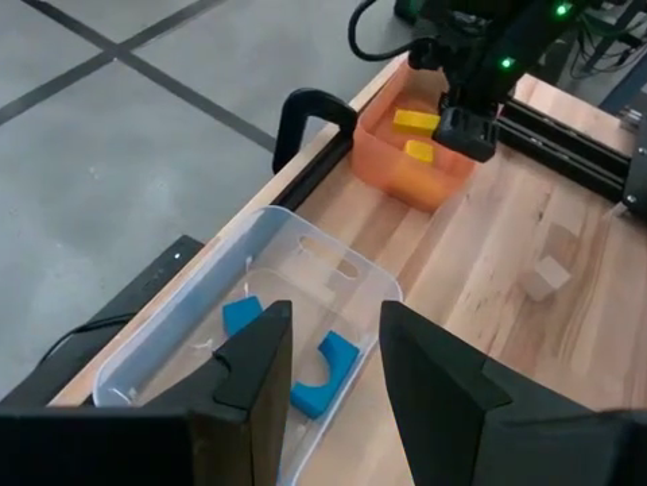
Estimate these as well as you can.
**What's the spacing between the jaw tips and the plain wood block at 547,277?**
around 15.2 in

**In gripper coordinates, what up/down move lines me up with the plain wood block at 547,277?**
4.6 in down

